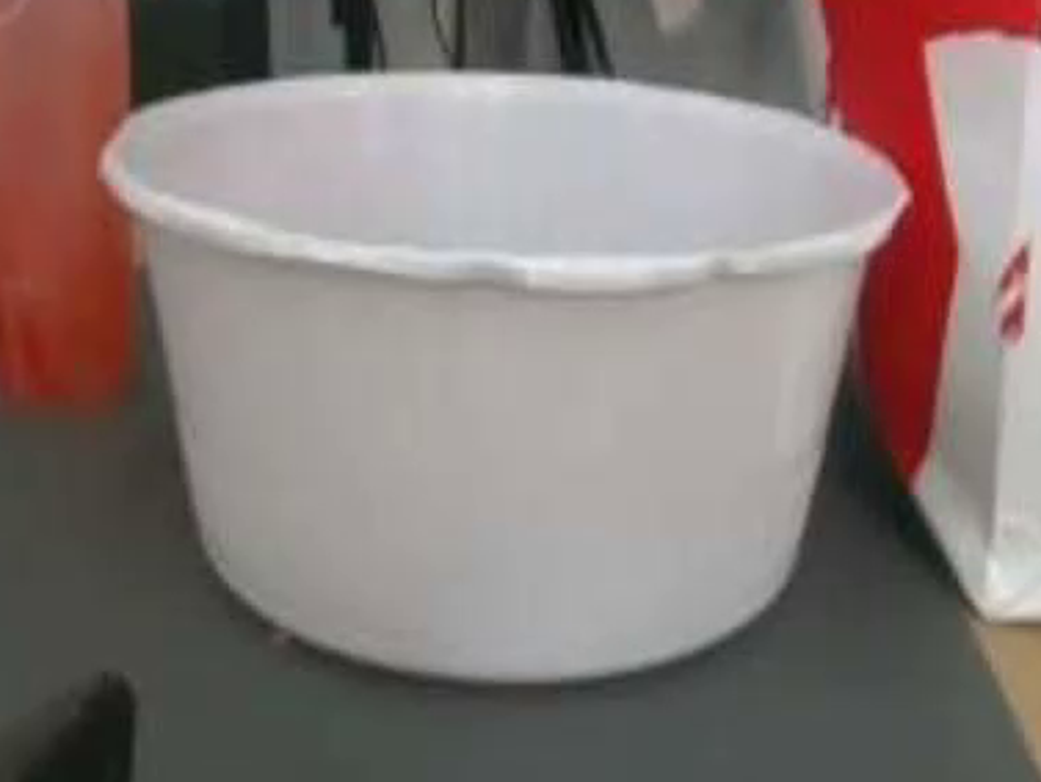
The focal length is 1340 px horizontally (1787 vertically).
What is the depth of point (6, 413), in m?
0.499
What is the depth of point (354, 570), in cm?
34.7
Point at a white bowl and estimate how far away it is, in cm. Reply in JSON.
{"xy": [509, 330], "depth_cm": 30.6}
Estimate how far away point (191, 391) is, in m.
0.364
